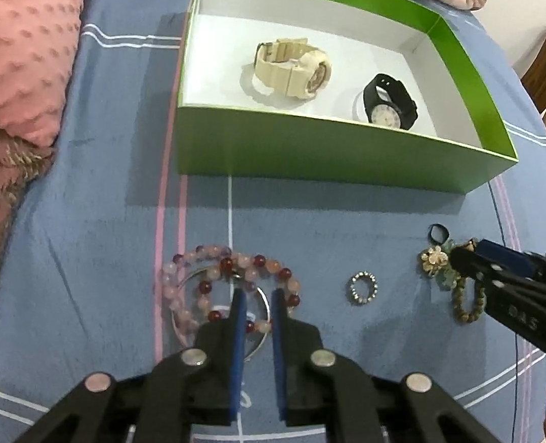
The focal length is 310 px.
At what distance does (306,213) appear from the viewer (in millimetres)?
218

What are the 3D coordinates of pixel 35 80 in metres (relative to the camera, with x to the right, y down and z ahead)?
(-0.153, -0.093, 0.143)

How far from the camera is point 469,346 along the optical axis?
0.218 m

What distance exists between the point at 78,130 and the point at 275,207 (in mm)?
157

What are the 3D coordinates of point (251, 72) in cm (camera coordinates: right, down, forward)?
(-1.7, -12.9, 24.8)

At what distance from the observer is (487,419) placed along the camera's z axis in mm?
198

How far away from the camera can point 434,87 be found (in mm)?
301

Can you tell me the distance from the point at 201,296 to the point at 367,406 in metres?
0.136

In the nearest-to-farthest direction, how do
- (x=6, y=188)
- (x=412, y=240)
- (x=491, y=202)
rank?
(x=6, y=188) < (x=412, y=240) < (x=491, y=202)

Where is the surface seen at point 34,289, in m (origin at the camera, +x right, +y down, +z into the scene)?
(-0.150, 0.044, 0.151)

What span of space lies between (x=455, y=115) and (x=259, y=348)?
29.7 cm

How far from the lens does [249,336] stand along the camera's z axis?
18.2 centimetres

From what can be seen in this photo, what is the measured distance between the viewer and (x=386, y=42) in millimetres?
315

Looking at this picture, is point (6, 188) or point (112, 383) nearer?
point (112, 383)

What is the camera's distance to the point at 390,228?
0.233m

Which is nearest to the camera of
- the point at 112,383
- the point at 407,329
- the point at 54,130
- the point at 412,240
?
the point at 112,383

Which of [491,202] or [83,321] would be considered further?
[491,202]

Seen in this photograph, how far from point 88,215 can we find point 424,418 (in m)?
0.203

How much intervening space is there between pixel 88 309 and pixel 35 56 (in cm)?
17.0

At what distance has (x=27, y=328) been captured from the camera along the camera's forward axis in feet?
0.465

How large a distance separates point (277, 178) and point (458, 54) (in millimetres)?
254

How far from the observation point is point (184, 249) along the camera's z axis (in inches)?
7.39

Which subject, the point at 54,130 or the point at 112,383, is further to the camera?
the point at 54,130
